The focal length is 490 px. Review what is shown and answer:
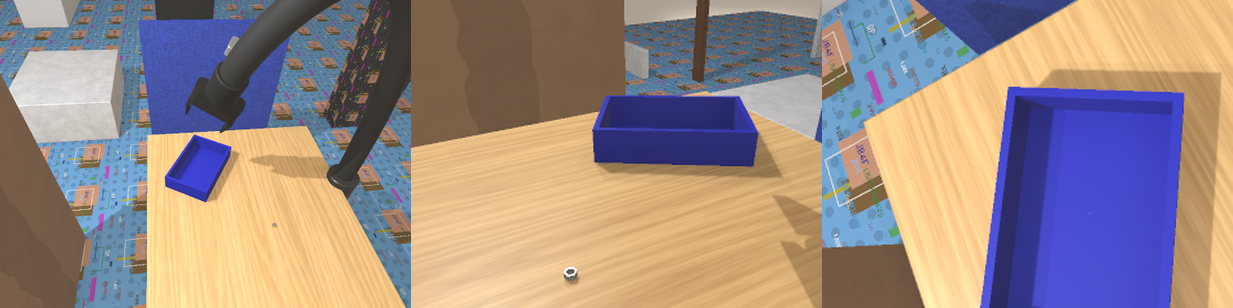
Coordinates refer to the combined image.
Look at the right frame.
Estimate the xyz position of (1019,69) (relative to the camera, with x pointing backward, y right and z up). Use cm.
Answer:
(-41.9, -0.7, 7.3)

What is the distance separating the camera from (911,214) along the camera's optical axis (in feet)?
1.408

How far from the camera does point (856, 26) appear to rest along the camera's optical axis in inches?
50.12

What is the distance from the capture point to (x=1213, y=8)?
38.1cm

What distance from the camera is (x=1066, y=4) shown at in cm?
110.7

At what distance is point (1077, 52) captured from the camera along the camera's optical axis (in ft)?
1.334

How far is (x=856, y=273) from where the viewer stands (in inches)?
36.77

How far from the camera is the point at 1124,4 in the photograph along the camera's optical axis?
401 mm

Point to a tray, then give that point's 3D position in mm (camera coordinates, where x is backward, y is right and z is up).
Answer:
(1084,232), at (-382, 43, -59)

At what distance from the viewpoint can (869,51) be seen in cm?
124.9
